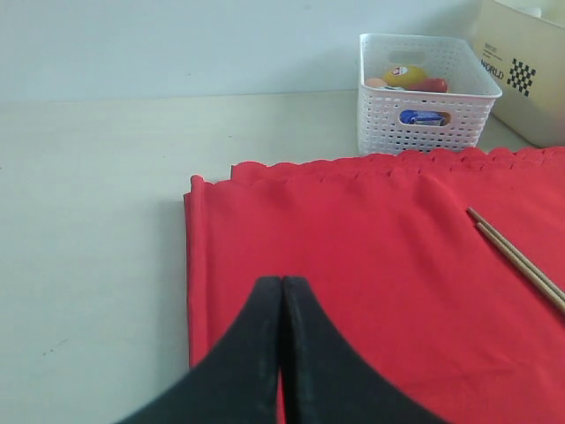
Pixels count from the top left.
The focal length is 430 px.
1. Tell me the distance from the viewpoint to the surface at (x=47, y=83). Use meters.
0.604 m.
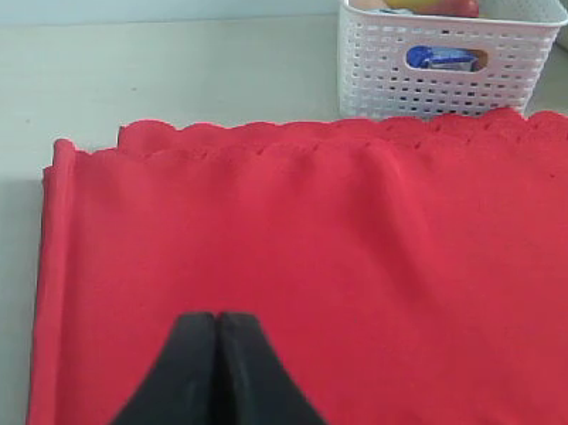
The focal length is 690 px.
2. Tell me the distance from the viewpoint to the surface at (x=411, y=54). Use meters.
0.479 m.
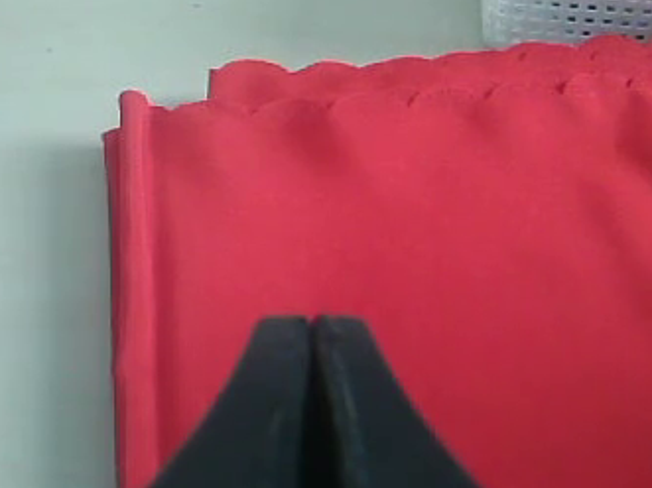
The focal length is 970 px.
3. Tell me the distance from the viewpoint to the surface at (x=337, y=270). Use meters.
0.371 m.
